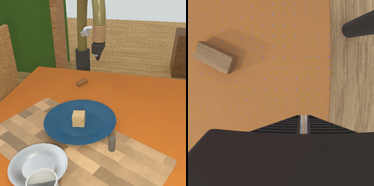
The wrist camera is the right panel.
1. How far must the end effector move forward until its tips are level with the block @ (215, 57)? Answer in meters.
0.062 m
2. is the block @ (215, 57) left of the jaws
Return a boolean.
true
